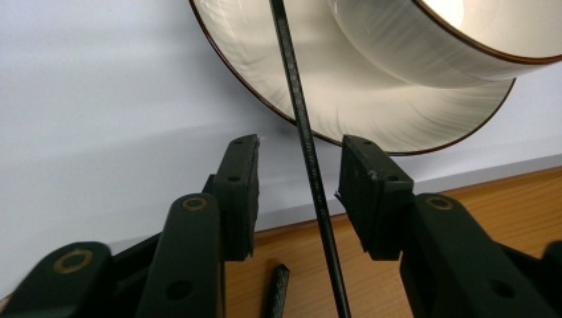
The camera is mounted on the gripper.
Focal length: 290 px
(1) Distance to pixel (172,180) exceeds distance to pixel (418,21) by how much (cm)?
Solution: 3.4 cm
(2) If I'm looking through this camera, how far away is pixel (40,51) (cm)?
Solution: 11.6 cm
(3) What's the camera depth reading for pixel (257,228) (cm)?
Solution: 13.2 cm
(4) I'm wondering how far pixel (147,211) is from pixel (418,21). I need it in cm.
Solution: 12.1 cm
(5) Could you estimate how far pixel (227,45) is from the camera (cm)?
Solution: 12.2 cm
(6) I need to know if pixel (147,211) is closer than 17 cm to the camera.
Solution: yes
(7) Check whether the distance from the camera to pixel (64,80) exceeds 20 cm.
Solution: no
